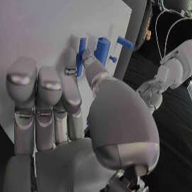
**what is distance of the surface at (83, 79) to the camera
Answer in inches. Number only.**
7.4

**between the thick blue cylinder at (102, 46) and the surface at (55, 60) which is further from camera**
thick blue cylinder at (102, 46)

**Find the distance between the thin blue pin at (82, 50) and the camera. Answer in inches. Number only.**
4.8

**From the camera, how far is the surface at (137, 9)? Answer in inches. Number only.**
13.2

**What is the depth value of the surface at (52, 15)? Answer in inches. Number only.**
2.9

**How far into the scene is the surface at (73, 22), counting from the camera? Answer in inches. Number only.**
4.0

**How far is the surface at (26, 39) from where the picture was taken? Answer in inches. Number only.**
2.5

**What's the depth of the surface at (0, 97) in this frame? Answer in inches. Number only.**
2.4

